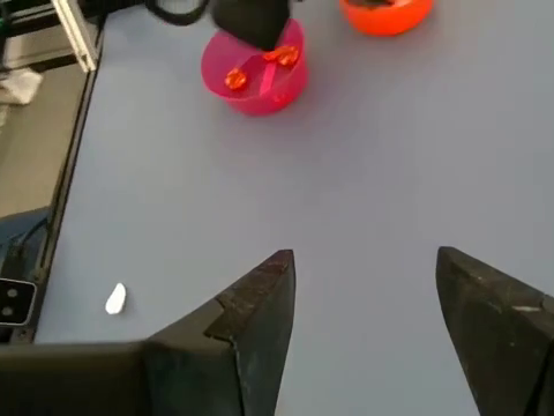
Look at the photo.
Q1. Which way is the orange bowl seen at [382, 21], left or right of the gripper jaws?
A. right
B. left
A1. A.

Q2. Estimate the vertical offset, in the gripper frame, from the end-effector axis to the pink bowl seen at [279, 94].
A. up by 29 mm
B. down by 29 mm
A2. A.

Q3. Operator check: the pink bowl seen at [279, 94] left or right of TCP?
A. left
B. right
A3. A.

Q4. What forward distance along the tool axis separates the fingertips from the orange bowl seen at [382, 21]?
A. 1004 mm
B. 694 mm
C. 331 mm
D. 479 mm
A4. C.

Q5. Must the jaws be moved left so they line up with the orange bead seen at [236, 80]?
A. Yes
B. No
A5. A.

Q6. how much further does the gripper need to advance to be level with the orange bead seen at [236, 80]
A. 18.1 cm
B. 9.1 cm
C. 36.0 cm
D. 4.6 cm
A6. C.

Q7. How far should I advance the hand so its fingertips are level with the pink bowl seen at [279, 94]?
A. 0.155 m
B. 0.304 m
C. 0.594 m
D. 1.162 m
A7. B.

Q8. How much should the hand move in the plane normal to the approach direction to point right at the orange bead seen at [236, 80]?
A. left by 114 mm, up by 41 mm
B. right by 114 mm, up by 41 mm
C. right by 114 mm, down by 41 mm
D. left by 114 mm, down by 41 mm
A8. A.

